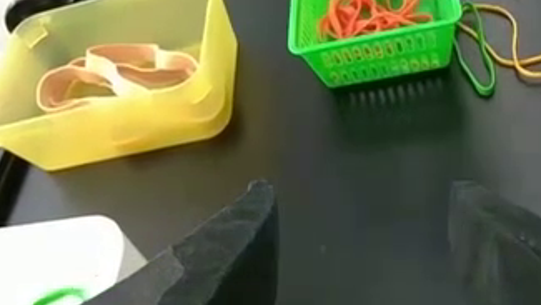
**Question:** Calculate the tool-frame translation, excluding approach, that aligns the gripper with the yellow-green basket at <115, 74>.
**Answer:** 17.4 centimeters left / 6.5 centimeters down.

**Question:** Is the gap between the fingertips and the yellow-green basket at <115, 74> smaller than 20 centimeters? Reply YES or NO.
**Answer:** NO.

